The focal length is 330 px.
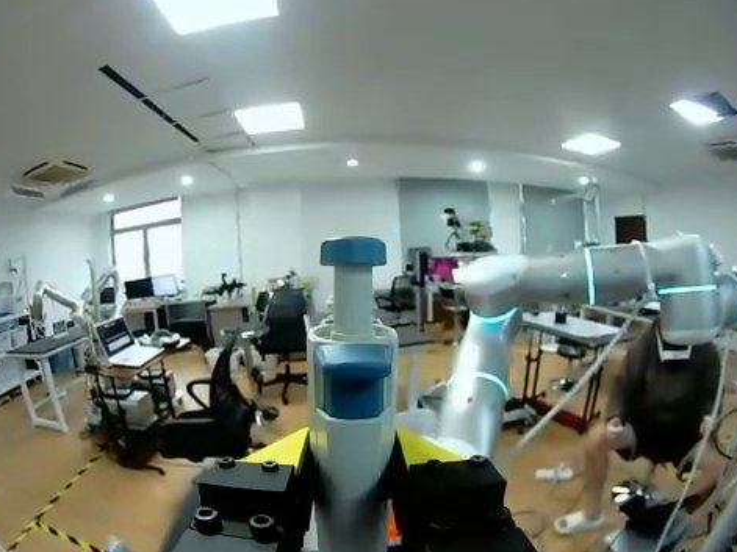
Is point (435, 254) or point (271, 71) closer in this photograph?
point (271, 71)

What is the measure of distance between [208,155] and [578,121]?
4.126 meters

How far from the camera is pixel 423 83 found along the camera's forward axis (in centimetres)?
238.2

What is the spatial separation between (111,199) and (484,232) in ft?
17.216

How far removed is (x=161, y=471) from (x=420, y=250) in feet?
15.737

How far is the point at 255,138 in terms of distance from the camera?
10.922 ft

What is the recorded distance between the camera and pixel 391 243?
5.451 m

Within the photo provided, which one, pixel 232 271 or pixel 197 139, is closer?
pixel 197 139

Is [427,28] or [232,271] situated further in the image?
[232,271]

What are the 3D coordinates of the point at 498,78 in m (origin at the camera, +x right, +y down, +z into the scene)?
(1.047, -1.597, 2.180)

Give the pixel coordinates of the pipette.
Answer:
[352, 387]

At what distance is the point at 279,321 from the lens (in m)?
2.897

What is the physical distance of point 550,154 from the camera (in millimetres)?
3953

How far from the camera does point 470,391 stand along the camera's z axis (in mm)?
450

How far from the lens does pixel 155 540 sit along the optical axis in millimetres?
980

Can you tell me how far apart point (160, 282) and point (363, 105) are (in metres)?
4.367

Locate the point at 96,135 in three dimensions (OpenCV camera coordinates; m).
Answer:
(-2.448, -1.388, 2.081)

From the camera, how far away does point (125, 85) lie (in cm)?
155.4
